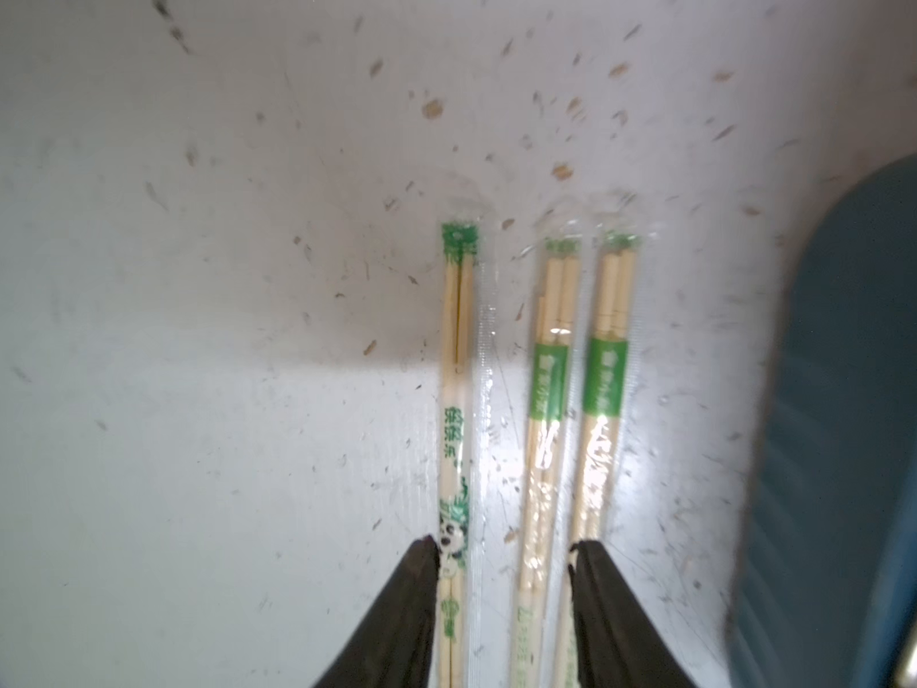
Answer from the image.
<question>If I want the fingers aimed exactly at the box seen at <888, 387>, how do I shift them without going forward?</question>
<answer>0.089m to the right, 0.039m up</answer>
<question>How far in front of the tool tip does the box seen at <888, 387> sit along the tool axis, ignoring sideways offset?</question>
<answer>0.013m</answer>
